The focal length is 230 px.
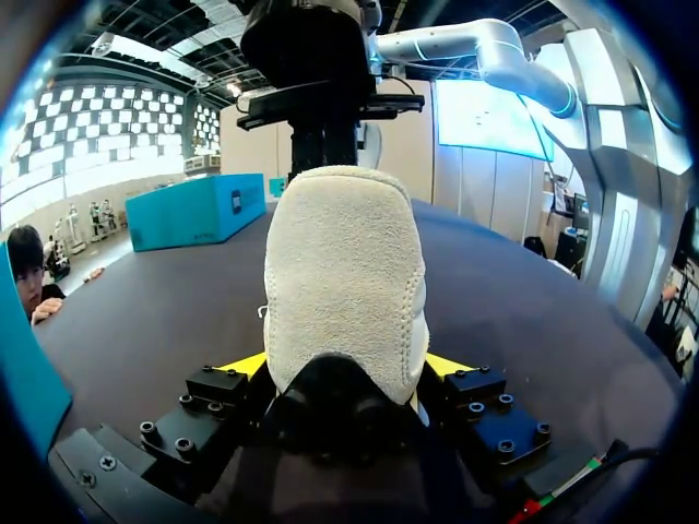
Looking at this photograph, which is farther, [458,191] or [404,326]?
[458,191]

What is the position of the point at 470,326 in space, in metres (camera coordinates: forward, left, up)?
(0.181, -0.109, -0.053)

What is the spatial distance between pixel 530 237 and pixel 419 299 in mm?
2722

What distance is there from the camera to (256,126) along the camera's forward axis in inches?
5.64

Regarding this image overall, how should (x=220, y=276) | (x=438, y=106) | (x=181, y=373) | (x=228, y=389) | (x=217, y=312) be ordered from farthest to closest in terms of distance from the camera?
(x=438, y=106)
(x=220, y=276)
(x=217, y=312)
(x=181, y=373)
(x=228, y=389)

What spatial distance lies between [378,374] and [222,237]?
45.6 centimetres

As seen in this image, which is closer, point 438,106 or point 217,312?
point 217,312

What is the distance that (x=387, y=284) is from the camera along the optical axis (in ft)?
0.245

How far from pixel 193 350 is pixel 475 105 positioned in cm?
221.9

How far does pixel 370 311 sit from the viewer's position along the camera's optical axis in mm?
74

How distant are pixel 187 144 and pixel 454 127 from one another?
558.4cm

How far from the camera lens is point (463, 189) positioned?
2.122 meters

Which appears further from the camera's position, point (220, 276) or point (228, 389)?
point (220, 276)

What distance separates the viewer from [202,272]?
294 mm

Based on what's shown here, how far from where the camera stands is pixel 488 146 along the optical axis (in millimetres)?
1449

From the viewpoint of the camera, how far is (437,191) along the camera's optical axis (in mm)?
2082

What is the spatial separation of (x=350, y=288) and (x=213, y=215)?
1.448 ft

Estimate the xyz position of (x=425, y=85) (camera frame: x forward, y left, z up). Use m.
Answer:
(1.639, -0.754, 1.767)

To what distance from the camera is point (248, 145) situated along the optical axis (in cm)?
215.6

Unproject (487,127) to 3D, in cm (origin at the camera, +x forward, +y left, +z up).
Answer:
(138.2, -114.8, 115.1)

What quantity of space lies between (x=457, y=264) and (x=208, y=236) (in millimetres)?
468

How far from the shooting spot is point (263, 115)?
12.9 centimetres

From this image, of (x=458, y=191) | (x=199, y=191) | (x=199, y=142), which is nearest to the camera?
(x=199, y=191)
